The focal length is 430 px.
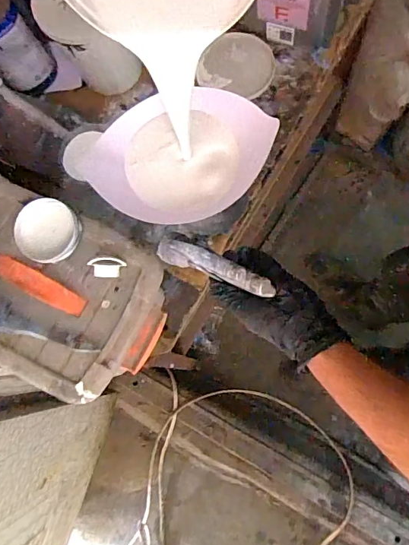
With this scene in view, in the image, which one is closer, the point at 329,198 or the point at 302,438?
the point at 302,438

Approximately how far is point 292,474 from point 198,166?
98.6cm

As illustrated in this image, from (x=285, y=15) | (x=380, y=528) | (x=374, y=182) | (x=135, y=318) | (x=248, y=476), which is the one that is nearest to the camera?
(x=135, y=318)

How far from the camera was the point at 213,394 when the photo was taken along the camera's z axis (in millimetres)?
1206

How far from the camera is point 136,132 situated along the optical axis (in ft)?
1.112

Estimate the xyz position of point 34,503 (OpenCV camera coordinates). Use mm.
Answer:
(-326, 443, 874)

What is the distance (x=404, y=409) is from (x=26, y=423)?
0.612m

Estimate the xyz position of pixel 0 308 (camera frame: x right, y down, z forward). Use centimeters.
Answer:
(-24.9, 4.3, 54.6)

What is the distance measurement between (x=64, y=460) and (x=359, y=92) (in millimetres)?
1099

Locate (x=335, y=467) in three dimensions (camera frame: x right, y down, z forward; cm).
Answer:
(33.3, 49.4, 111.6)

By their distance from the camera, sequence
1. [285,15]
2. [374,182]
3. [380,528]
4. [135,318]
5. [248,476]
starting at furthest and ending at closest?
[374,182], [248,476], [380,528], [285,15], [135,318]

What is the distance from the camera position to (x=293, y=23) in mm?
708

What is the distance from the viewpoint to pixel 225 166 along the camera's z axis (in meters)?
0.328

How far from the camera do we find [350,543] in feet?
3.721

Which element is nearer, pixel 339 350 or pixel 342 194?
pixel 339 350

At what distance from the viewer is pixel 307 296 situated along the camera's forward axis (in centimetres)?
39.8

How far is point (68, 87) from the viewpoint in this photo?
0.828m

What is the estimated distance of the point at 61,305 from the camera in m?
0.549

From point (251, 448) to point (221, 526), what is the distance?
11.15 inches

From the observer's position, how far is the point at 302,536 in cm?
117.0

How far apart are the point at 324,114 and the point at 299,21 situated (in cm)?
41.6

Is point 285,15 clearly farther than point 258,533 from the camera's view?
No

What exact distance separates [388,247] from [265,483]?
75.8cm
